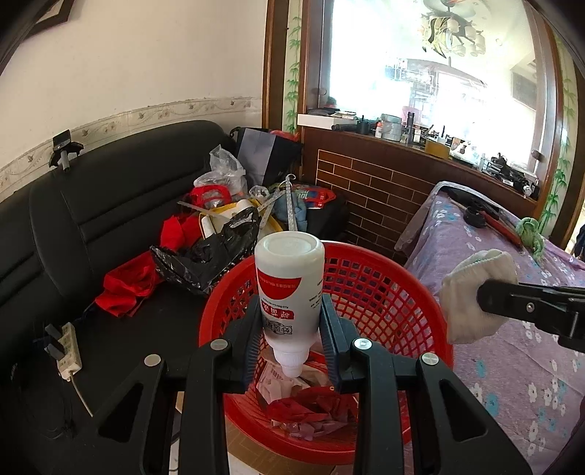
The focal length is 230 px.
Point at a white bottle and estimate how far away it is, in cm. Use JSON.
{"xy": [289, 278], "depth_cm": 8.6}
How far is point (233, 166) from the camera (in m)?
0.855
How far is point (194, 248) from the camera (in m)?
0.643
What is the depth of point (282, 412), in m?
0.137
